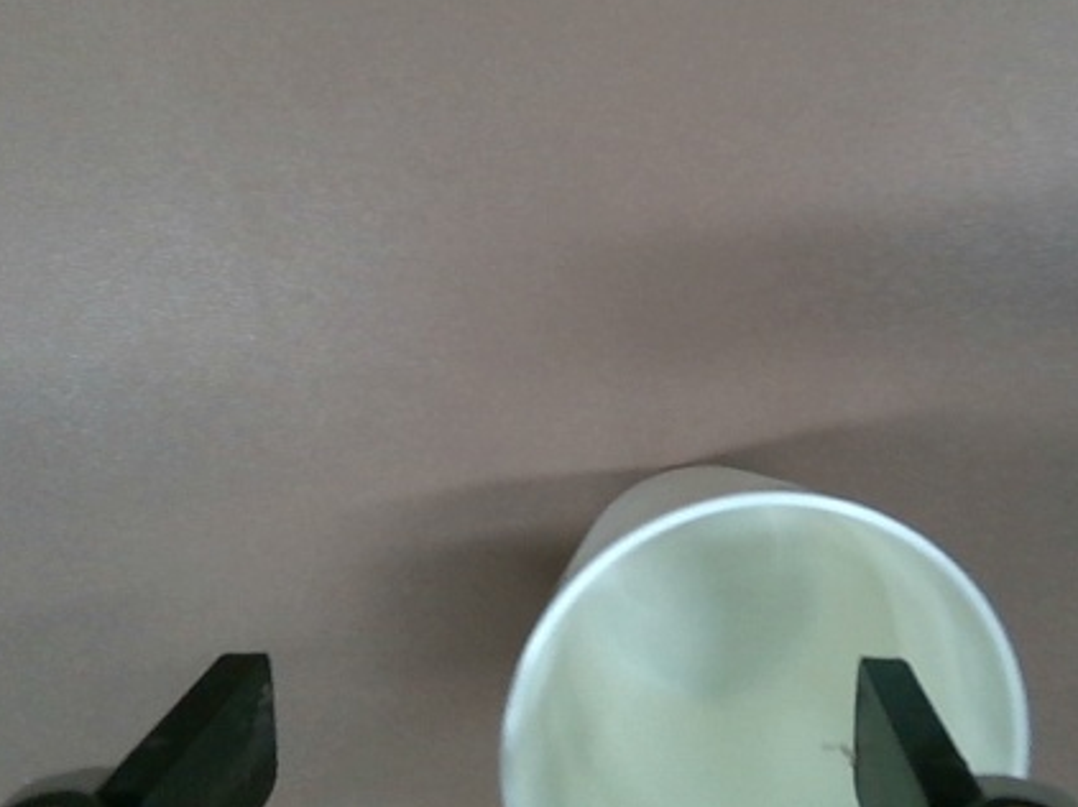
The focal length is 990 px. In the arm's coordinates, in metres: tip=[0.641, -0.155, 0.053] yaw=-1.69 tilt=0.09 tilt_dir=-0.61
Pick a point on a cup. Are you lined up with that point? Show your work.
Cup: at (683, 690)
Where the gripper would land: (566, 684)
Error right in the picture ~ 0.025 m
Error up in the picture ~ -0.019 m
Picture right, in the arm's axes = (cos(yaw), sin(yaw)) = (cos(-1.69), sin(-1.69)) = (-0.119, -0.993)
Picture up, in the arm's axes = (-sin(yaw), cos(yaw)) = (0.993, -0.119)
Move = error right * picture right + error up * picture up = 0.025 * (-0.119, -0.993) + (-0.019) * (0.993, -0.119) = (-0.022, -0.023) m
New position = tip + move = (0.641, -0.155) + (-0.022, -0.023) = (0.619, -0.178) m
Length of the move = sqrt((-0.022)**2 + (-0.023)**2) = 0.032 m
Lined up (within 0.02 m)? 0.032 >= 0.02, so no
